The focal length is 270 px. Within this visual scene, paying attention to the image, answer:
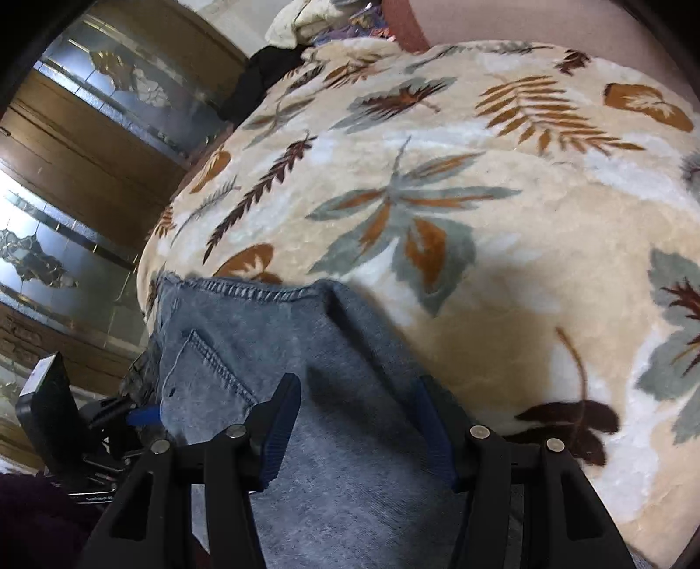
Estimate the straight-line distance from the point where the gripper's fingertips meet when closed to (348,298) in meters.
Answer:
0.05

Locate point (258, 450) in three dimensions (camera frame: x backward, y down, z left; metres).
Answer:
(-0.071, 0.044, 0.029)

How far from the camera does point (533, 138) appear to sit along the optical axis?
14.0cm

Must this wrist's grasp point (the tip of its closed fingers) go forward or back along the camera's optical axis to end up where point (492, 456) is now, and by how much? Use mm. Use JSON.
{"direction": "back", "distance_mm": 68}

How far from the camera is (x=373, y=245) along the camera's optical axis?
0.18m

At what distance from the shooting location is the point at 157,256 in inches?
18.89

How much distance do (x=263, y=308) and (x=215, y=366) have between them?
0.06 meters

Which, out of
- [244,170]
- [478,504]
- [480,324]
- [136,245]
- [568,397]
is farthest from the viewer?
[136,245]

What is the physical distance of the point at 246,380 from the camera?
16.4 cm

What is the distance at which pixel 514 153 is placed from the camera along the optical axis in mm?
146

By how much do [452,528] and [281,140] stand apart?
0.46 metres

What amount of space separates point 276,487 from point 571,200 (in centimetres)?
25.4

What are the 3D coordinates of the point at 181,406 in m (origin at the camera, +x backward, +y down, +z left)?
(-0.180, 0.082, 0.144)

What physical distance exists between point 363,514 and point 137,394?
0.30m

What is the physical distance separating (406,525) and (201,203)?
551mm

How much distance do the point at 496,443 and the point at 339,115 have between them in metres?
0.38

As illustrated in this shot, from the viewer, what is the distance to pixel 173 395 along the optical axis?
0.606 ft

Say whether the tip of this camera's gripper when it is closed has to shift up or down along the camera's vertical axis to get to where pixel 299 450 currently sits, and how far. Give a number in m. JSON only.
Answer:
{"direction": "down", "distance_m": 0.044}

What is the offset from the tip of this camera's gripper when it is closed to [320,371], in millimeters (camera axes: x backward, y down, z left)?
(-13, -2, 20)

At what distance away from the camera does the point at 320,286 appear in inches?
6.25

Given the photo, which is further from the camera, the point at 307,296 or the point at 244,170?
the point at 244,170

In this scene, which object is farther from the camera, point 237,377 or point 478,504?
point 237,377

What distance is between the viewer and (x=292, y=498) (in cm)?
12.6

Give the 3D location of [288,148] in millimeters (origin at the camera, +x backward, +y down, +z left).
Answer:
(-315, -221, 92)

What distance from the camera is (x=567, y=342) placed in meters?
0.10

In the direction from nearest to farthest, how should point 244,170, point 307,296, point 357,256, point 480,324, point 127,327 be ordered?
point 480,324
point 307,296
point 357,256
point 244,170
point 127,327

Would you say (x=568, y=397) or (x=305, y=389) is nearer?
(x=568, y=397)
